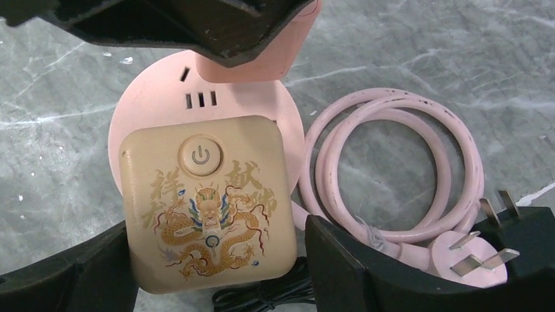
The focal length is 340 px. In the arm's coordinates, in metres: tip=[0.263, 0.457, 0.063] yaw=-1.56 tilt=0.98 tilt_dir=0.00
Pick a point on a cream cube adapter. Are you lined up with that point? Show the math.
Cream cube adapter: at (206, 186)
Where the gripper would land if it went straight down: (228, 222)
Error right in the image ~ -0.006 m
Error up in the image ~ 0.013 m
Image right, in the arm's axes = (cos(yaw), sin(yaw)) = (cos(-1.56), sin(-1.56)) = (0.011, -1.000)
Image up, in the arm's axes = (-sin(yaw), cos(yaw)) = (1.000, 0.011)
Move = error right * image right + error up * image up = -0.006 * (0.011, -1.000) + 0.013 * (1.000, 0.011) = (0.013, 0.006) m
Target = tip + move = (0.263, 0.457) + (0.013, 0.006) = (0.276, 0.463) m
Length of the move = sqrt(0.013**2 + 0.006**2) = 0.014 m
Lined up (within 0.02 m)? 0.014 < 0.02, so yes
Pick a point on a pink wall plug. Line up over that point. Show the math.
Pink wall plug: at (450, 260)
Where the gripper would land if it went straight down: (228, 222)
Error right in the image ~ 0.120 m
Error up in the image ~ -0.020 m
Image right, in the arm's axes = (cos(yaw), sin(yaw)) = (cos(-1.56), sin(-1.56)) = (0.011, -1.000)
Image up, in the arm's axes = (-sin(yaw), cos(yaw)) = (1.000, 0.011)
Move = error right * image right + error up * image up = 0.120 * (0.011, -1.000) + (-0.020) * (1.000, 0.011) = (-0.019, -0.120) m
Target = tip + move = (0.263, 0.457) + (-0.019, -0.120) = (0.244, 0.337) m
Length of the move = sqrt((-0.019)**2 + (-0.120)**2) = 0.121 m
Lined up before the move (within 0.02 m)? 0.121 >= 0.02, so no
